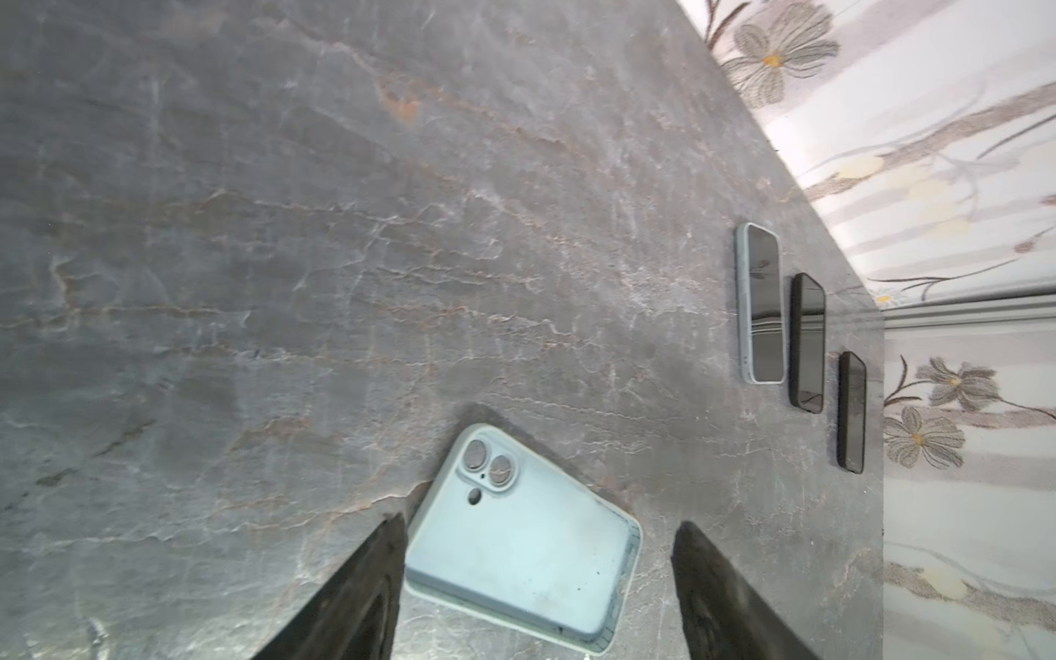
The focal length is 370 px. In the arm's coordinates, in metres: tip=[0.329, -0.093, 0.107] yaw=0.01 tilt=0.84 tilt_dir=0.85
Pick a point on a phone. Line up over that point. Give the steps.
Phone: pixel (760, 301)
Spot straight below the gripper: (410, 465)
Error right in the picture ~ 0.339 m
Error up in the picture ~ 0.107 m
Picture right, in the arm's axes = (cos(yaw), sin(yaw)) = (cos(0.01), sin(0.01)) = (1.000, 0.010)
Picture up, in the arm's axes = (-sin(yaw), cos(yaw)) = (-0.010, 1.000)
Move = error right * picture right + error up * picture up = 0.339 * (1.000, 0.010) + 0.107 * (-0.010, 1.000) = (0.338, 0.110) m
Goal = tip + move = (0.329, -0.093) + (0.338, 0.110) = (0.667, 0.017) m
Distance to move = sqrt(0.338**2 + 0.110**2) = 0.355 m
Lined up before the move (within 0.02 m)? 0.355 >= 0.02, so no
